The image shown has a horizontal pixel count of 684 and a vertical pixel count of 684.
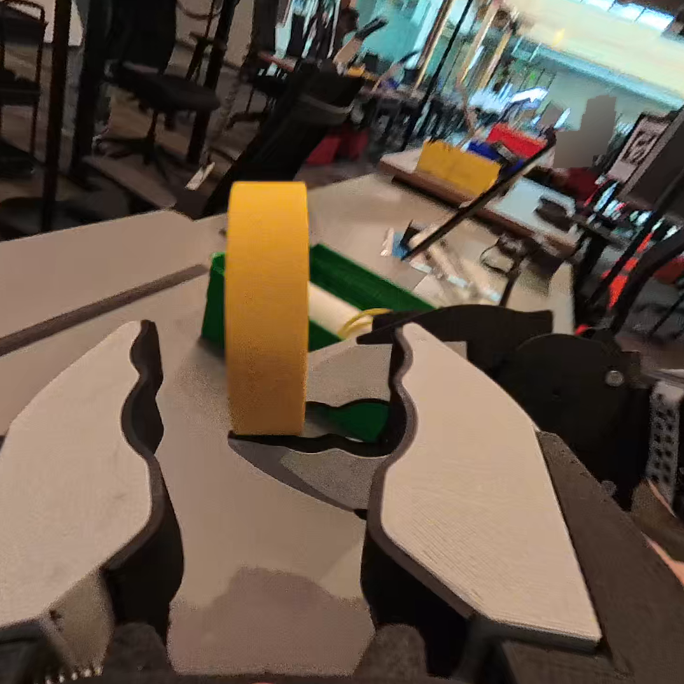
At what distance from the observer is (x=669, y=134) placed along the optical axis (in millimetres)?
1682

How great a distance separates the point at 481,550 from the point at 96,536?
53 mm

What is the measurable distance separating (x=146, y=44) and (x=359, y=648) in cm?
311.6

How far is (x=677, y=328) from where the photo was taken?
4.48m

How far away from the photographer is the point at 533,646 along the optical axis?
6.2 cm

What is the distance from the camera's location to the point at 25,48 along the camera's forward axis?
4.53 meters

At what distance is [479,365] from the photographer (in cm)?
19.9

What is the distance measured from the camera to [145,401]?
94mm

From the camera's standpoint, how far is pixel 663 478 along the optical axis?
0.579ft

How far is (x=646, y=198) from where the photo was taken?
174.8cm

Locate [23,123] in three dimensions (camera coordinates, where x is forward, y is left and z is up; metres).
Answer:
(2.934, 1.952, 1.329)

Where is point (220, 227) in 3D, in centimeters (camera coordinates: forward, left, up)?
(98.0, 24.4, 22.1)

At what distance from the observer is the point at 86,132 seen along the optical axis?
2.38m

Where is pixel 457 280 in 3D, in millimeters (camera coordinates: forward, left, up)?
(1238, -253, 140)
